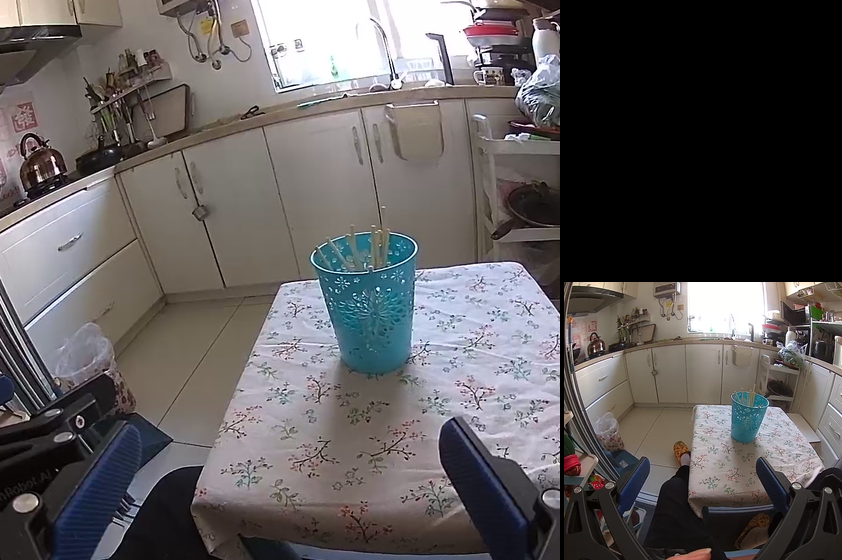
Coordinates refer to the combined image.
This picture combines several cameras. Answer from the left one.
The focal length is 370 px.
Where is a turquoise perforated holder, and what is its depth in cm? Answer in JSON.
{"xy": [369, 305], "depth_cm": 42.3}
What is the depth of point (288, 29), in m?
1.436
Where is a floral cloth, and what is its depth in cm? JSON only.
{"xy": [411, 418], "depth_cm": 40.5}
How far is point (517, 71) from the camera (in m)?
0.940
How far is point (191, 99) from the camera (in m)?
1.694
